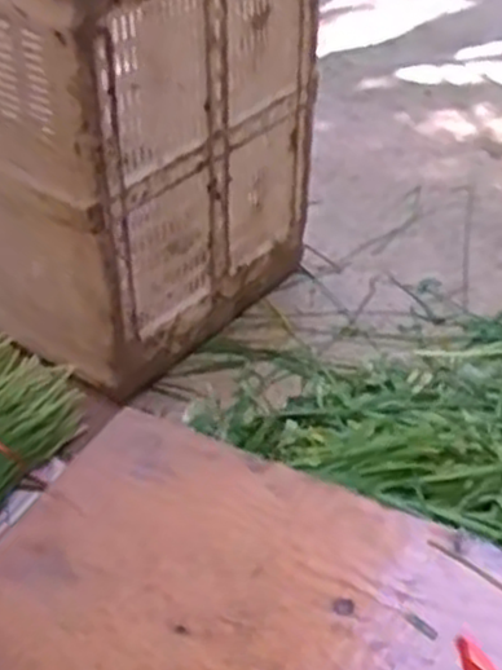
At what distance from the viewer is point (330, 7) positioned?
192.3 cm

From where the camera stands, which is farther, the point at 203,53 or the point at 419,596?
the point at 203,53

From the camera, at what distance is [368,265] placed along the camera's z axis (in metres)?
1.310

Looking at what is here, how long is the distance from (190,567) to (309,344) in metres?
0.625

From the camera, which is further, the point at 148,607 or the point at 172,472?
the point at 172,472

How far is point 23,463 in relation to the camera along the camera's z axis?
105.1 cm

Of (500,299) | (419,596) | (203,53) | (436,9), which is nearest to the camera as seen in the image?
(419,596)

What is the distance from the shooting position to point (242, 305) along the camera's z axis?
125.2 centimetres

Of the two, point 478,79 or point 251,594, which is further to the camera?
point 478,79

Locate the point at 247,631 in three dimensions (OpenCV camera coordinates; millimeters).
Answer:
(-2, 180, 581)

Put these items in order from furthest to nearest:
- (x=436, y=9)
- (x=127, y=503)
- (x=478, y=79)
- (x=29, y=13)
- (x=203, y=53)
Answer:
1. (x=436, y=9)
2. (x=478, y=79)
3. (x=203, y=53)
4. (x=29, y=13)
5. (x=127, y=503)

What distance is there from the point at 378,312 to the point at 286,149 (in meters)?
0.249

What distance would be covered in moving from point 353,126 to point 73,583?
3.751 feet

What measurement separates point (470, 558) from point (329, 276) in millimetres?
747

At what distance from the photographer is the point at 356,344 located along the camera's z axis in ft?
3.910

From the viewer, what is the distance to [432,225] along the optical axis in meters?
1.361

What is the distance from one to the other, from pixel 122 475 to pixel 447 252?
74.6cm

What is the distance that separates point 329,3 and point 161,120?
110.9cm

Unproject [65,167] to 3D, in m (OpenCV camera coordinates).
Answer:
(-0.184, -0.167, 0.931)

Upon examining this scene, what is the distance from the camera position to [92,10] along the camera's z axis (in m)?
0.824

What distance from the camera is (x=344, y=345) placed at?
3.922ft

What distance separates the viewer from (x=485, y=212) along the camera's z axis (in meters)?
1.369

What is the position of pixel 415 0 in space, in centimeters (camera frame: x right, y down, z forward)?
(34.9, -70.9, 196.4)
